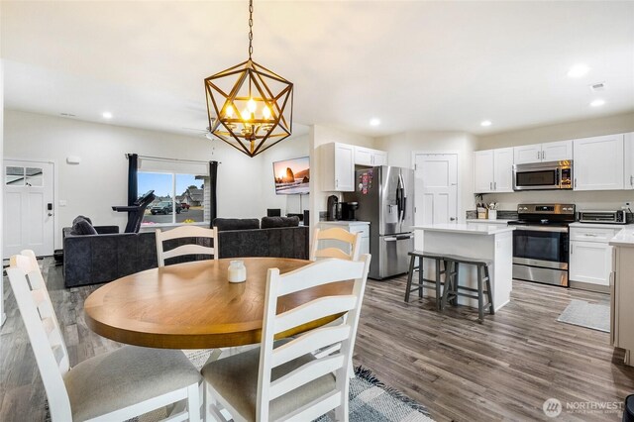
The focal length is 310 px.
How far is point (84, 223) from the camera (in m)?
4.195
